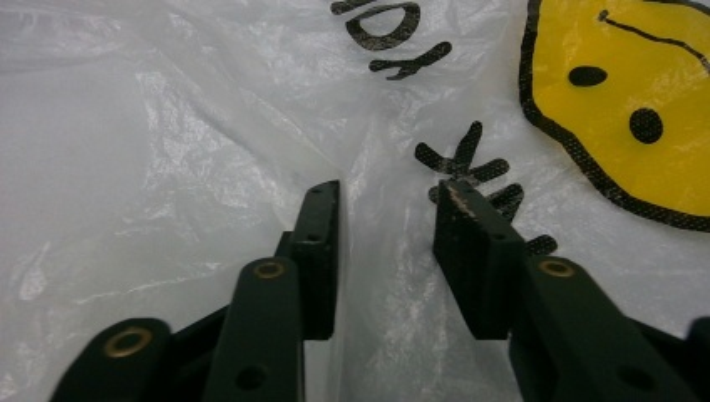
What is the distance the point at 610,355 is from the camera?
0.174 ft

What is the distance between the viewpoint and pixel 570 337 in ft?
0.18

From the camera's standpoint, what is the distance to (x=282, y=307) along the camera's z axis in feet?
0.20

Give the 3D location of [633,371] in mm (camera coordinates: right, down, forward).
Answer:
(40, 24, 51)

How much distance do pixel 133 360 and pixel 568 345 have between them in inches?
2.58

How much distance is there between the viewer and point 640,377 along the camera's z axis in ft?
0.17

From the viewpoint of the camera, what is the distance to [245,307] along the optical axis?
0.199ft

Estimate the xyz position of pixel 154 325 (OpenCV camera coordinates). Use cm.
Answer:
(-3.3, 2.1, 6.0)

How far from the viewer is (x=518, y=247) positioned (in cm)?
7.1

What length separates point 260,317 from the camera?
0.06 metres

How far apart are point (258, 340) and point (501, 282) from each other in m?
0.05

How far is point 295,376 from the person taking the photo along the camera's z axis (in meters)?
0.05
